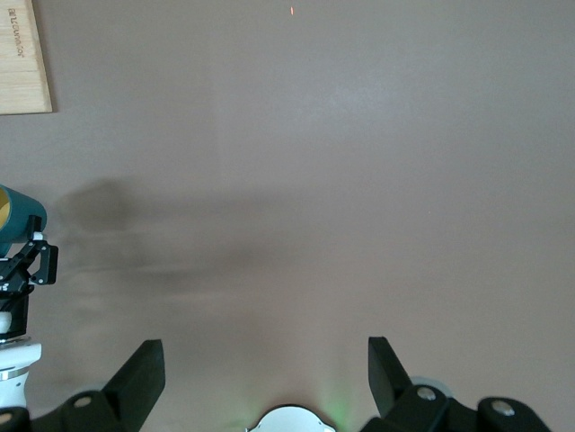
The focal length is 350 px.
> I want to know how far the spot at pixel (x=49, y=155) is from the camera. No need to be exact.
~60cm.
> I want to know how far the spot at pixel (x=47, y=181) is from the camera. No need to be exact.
~61cm.
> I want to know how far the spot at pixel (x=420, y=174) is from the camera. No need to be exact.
~61cm.
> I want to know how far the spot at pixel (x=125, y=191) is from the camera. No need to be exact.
~62cm.
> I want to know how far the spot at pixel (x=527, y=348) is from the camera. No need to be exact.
~69cm.
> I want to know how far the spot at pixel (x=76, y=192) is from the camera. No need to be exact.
~62cm.
